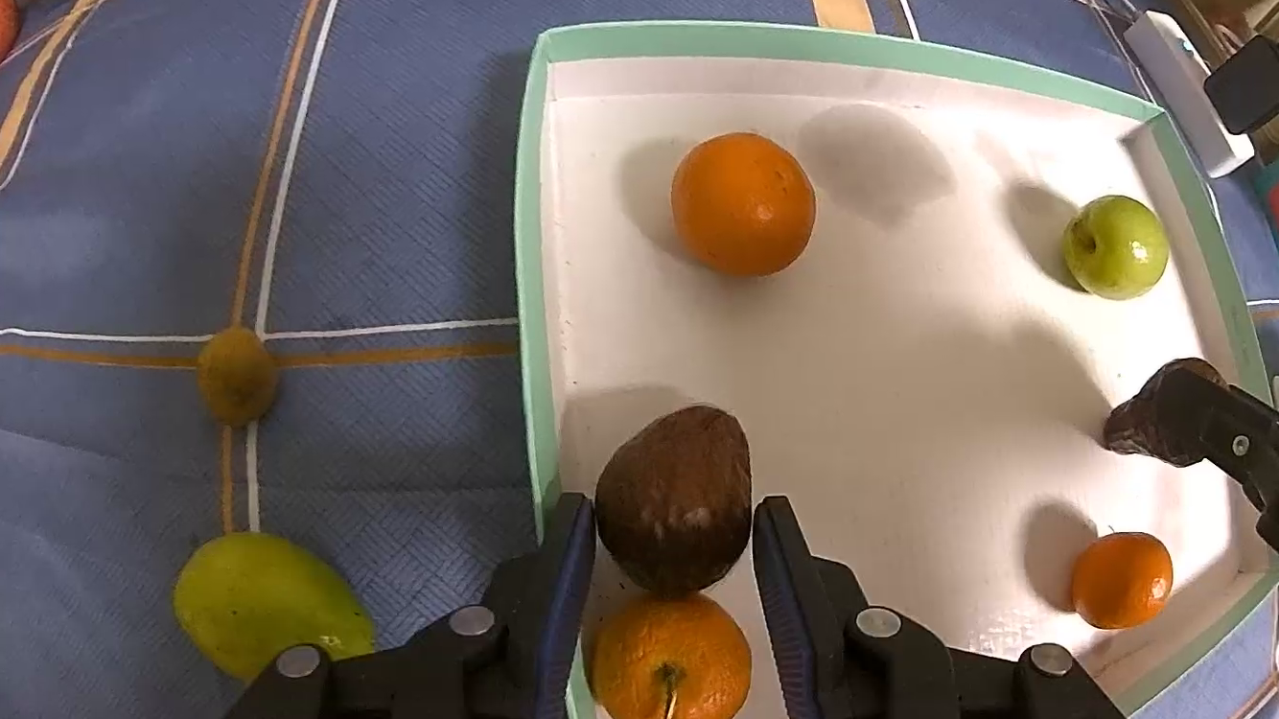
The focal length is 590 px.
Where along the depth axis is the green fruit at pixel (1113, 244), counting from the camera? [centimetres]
Looks like 15.6 centimetres.
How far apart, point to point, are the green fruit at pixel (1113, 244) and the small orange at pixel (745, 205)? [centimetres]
I get 13.4 centimetres.
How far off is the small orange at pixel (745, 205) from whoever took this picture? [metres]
Roughly 0.139 metres.
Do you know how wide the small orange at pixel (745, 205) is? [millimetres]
About 37 millimetres.
